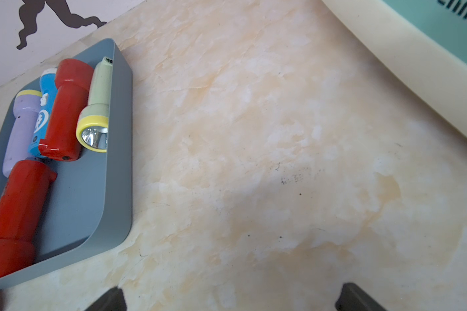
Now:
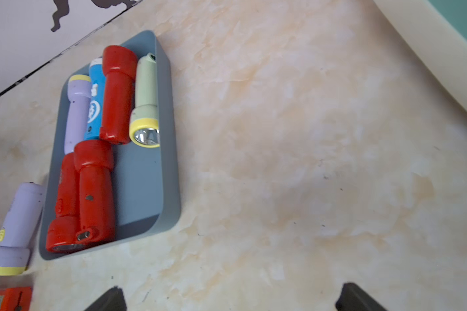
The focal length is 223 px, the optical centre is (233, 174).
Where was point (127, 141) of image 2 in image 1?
[74, 154]
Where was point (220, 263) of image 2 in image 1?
[161, 289]
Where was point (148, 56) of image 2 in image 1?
[104, 59]
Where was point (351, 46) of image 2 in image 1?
[307, 51]
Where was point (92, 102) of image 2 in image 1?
[41, 112]
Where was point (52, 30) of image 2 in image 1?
[17, 47]
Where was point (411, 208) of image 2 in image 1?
[376, 212]
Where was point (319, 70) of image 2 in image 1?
[277, 74]
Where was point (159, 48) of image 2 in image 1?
[118, 55]
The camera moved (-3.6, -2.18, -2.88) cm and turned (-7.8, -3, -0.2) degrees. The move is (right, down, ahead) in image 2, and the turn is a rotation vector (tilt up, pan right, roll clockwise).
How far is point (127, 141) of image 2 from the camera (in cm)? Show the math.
Match in image 1: (74, 154)
Lens distortion: small
Without the rotation = (74, 154) rotated by (7.8, 3, 0.2) degrees = (88, 124)
Shift in x = 88 - 127 = -39 px
Pixels from centre = 88 - 233 = -145 px
Depth = (focal length * move right - pixels from centre * move ahead) / shift = (223 * (-3.6) - (-145) * (-2.88)) / (-39) = (-802.8 - 417.6) / (-39) = -1220.4 / (-39) = 31.3 cm
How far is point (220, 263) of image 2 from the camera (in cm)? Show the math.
Match in image 1: (161, 289)
Lens distortion: small, but non-square pixels can throw off triangulation
Depth by eye ≈ 22.7 cm
